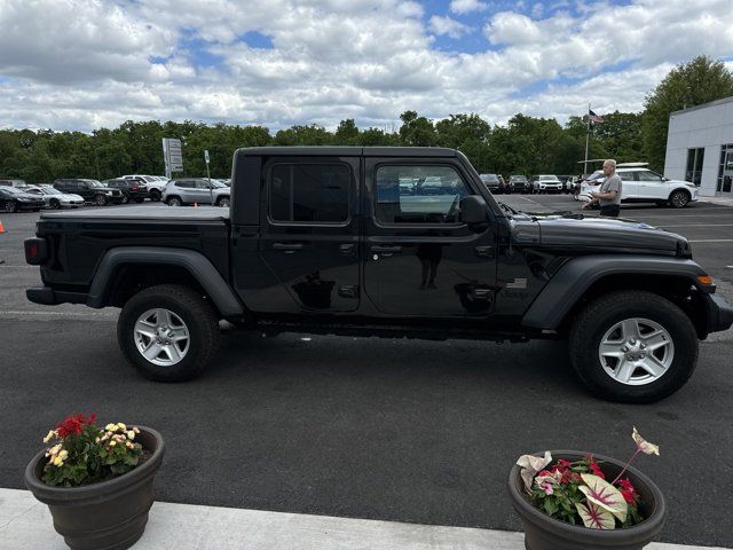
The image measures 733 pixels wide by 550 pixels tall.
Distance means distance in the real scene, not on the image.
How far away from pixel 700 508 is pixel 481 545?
4.04 ft

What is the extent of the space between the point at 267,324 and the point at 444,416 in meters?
1.72

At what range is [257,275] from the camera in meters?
4.36

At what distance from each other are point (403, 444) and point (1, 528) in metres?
2.19

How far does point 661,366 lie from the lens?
4004mm

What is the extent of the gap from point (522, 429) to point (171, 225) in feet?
10.2

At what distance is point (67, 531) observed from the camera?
234cm

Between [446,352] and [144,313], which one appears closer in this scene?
[144,313]

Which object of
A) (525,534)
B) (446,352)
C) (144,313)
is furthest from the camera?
(446,352)

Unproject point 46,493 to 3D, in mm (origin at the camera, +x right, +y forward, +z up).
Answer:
(-1325, 2250, -903)

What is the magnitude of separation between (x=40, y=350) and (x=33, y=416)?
1770 mm

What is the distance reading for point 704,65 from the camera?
44812mm

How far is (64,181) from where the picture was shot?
3253 centimetres

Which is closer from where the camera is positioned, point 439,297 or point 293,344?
point 439,297

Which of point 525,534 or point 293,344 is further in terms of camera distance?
point 293,344

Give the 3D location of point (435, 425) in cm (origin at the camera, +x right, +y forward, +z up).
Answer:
(48, 375, -104)

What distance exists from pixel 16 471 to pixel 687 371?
4.47 metres

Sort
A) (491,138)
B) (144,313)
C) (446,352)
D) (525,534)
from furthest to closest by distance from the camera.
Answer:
(491,138), (446,352), (144,313), (525,534)

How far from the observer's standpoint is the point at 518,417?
3.86m

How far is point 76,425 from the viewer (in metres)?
2.42

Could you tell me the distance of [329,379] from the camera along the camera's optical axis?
15.1ft

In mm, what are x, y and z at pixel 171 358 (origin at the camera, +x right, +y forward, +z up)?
(-1618, 4504, -688)

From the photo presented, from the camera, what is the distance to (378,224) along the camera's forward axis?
13.8 ft
